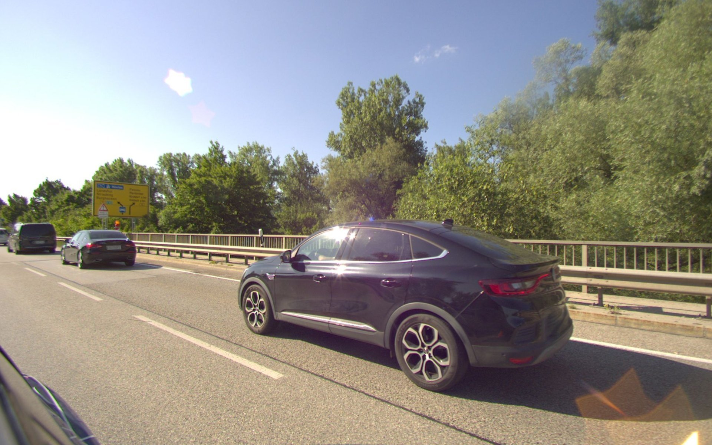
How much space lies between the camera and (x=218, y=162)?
31.7 m

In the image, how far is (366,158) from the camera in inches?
1513

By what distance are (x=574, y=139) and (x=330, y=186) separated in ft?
85.5

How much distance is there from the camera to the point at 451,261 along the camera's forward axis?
3.24 metres

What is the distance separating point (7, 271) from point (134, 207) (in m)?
17.9

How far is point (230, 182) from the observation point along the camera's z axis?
28.2 metres

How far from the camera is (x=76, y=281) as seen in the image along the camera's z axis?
10.4m

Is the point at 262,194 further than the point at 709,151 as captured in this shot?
Yes

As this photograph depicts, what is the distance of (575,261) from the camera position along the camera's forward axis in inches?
131

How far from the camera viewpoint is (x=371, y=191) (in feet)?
130

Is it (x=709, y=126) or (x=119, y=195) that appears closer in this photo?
(x=709, y=126)

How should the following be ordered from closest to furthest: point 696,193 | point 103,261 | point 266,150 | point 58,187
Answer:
1. point 696,193
2. point 103,261
3. point 58,187
4. point 266,150

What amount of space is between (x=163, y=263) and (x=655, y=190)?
17.6m

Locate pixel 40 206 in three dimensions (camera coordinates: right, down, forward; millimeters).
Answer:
(-46467, -2145, 55465)

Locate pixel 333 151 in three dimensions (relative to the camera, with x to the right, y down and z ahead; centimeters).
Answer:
(-227, -897, 4874)

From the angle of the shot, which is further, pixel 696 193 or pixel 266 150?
pixel 266 150

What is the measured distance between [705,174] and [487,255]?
8.49 metres

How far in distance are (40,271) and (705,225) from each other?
69.9 feet

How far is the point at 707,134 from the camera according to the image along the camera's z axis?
345 inches

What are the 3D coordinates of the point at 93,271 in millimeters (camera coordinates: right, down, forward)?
(-8959, 1701, 12897)

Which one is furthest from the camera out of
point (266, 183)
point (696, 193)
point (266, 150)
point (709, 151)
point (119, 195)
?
point (266, 150)

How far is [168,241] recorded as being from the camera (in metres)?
20.4

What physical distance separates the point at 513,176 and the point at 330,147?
3978 cm
